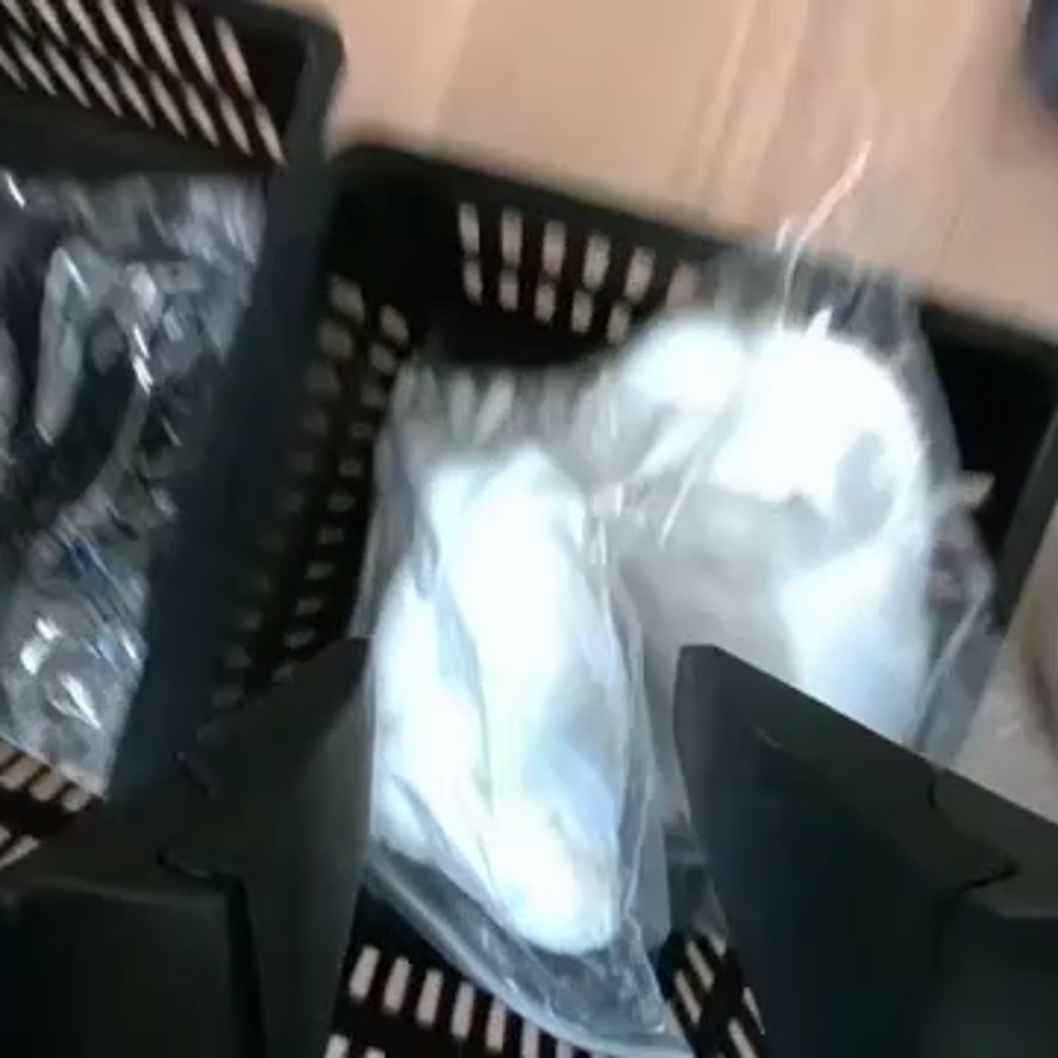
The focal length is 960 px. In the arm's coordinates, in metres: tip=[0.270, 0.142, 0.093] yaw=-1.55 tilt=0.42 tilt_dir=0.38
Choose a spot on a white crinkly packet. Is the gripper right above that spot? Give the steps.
White crinkly packet: at (509, 689)
Where the gripper would land: (534, 689)
Error right in the image ≈ -0.003 m
Error up in the image ≈ 0.000 m
Image right, in the arm's axes = (cos(yaw), sin(yaw)) = (cos(-1.55), sin(-1.55)) = (0.021, -1.000)
Image up, in the arm's axes = (-sin(yaw), cos(yaw)) = (1.000, 0.021)
Move = error right * image right + error up * image up = -0.003 * (0.021, -1.000) + 0.000 * (1.000, 0.021) = (0.000, 0.003) m
Target = tip + move = (0.270, 0.142) + (0.000, 0.003) = (0.270, 0.145) m
Length of the move = sqrt(0.000^2 + 0.003^2) = 0.003 m
Lined up (within 0.02 m)? 0.003 < 0.02, so yes
